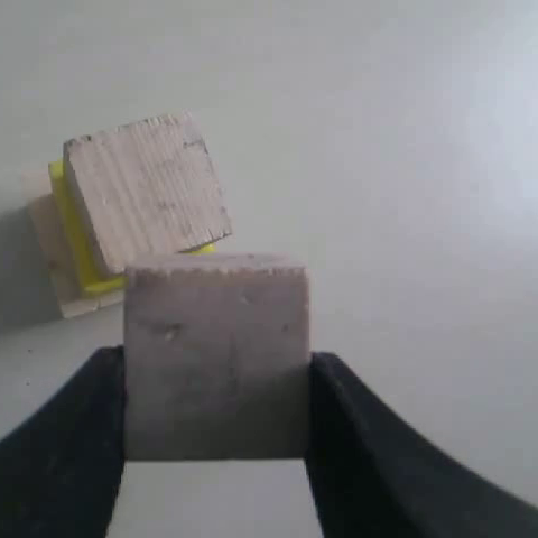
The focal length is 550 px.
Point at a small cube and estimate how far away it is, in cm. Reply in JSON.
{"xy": [216, 322], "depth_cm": 10.9}
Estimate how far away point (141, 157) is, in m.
0.201
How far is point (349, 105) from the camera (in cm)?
43.9
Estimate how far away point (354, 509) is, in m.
0.064
